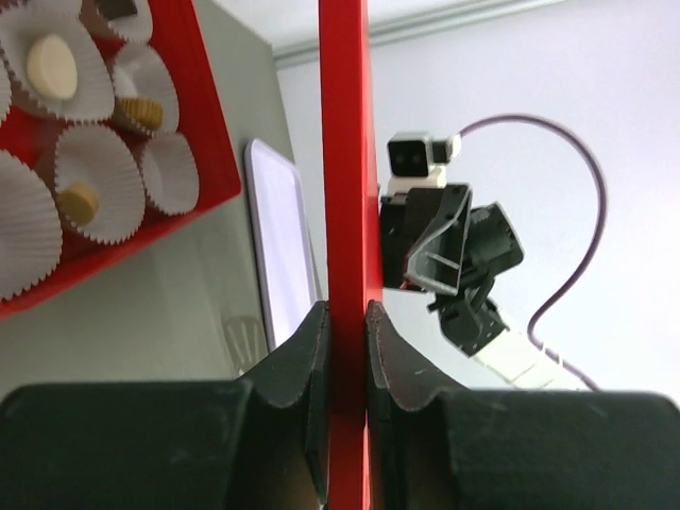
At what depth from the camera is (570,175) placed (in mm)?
776

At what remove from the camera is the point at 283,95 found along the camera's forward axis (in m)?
0.814

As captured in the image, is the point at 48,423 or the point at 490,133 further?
the point at 490,133

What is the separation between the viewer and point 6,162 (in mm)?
195

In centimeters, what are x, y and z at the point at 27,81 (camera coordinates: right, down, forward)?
(-17.9, -9.8, 23.1)

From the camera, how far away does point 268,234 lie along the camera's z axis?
587 mm

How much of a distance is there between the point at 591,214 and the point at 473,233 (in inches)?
19.11

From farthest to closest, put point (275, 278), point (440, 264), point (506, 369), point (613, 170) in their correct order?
point (613, 170) > point (275, 278) > point (506, 369) > point (440, 264)

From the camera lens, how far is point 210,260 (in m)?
0.423

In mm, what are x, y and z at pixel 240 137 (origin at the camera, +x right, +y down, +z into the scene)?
(-138, -155, 545)

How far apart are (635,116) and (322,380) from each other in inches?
34.66

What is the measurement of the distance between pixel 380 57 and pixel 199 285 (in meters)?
0.587

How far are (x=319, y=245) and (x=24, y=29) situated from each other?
0.659 metres

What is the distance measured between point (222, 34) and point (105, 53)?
29.2cm

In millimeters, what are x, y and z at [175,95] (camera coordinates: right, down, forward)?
(-143, -135, 348)

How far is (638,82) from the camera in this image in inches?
28.51

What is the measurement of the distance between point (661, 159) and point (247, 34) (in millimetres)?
751

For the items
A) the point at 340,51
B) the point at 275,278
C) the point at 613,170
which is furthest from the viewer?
the point at 613,170

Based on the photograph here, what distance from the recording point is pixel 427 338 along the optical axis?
88.7 cm

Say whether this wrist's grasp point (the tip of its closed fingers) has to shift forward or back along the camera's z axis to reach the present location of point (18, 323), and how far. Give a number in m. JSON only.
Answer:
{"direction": "forward", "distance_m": 0.068}

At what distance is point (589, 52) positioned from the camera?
2.378 feet

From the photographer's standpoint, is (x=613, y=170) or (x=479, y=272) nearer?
(x=479, y=272)

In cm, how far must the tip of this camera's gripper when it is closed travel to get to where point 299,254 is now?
57.4

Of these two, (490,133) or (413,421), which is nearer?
(413,421)

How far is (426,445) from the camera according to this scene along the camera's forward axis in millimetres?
43

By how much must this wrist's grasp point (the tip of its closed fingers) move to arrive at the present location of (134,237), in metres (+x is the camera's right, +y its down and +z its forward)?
(-0.139, -0.031, 0.120)

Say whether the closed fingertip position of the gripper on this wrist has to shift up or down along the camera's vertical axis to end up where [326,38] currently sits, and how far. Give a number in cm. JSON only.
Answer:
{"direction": "up", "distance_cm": 7.3}
